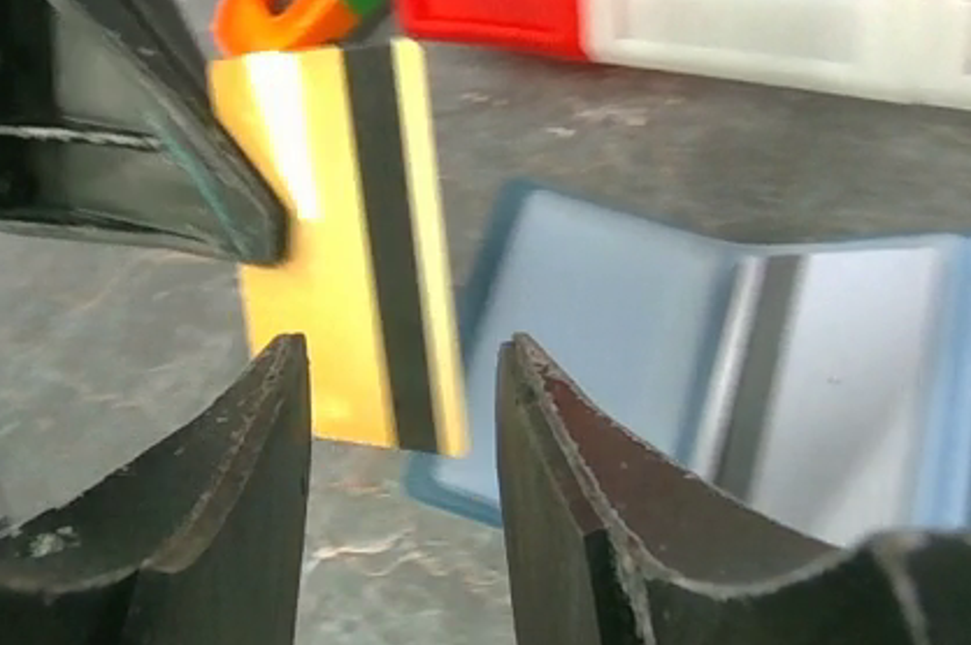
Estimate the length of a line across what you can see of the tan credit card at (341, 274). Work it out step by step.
Actual span ~ 8.3 cm
Edge pixels: (315, 49), (362, 443)
Span in pixels = sqrt((362 - 315)**2 + (443 - 49)**2) = 397 px
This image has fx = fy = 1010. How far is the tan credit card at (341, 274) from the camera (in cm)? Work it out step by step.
Distance = focal length * actual span / span in pixels = 1010 * 8.3 / 397 = 21.1 cm
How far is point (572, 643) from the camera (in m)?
0.077
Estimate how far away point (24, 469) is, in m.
0.517
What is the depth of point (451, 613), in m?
0.301
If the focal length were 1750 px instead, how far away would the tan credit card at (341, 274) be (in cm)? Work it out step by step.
Distance = focal length * actual span / span in pixels = 1750 * 8.3 / 397 = 36.6 cm
